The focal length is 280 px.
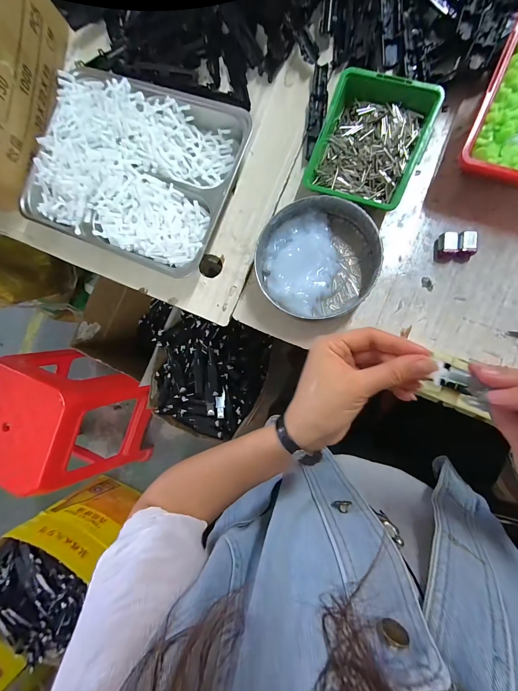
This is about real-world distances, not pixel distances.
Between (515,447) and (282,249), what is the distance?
0.945 feet

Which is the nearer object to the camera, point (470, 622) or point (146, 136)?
point (470, 622)

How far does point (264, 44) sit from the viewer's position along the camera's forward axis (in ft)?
1.199

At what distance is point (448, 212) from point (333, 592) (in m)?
0.400

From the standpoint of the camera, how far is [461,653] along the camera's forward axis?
0.169 metres

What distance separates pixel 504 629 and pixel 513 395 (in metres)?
0.144

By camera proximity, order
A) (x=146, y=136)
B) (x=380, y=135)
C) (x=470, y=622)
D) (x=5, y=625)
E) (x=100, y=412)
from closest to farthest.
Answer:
(x=470, y=622) < (x=380, y=135) < (x=146, y=136) < (x=5, y=625) < (x=100, y=412)

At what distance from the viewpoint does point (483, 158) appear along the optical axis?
0.291 meters

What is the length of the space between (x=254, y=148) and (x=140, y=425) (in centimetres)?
91.9

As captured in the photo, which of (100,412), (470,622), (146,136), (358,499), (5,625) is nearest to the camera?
(470,622)

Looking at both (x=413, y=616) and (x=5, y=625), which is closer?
(x=413, y=616)

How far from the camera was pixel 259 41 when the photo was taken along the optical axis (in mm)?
366

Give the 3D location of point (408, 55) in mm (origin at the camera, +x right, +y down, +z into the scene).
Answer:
(180, -349, 344)

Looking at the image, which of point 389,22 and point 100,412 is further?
point 100,412

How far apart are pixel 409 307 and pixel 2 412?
94.4 centimetres

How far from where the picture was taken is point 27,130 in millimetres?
389

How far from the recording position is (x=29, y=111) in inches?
15.25

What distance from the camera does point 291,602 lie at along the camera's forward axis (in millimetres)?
183

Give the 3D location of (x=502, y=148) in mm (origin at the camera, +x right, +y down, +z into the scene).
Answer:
(251, -203, 293)

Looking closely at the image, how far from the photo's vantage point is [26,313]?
144.4cm

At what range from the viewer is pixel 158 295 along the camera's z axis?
40.1 cm

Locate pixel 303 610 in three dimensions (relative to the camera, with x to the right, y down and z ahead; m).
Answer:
(0.028, 0.166, 0.178)

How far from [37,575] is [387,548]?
0.980 m
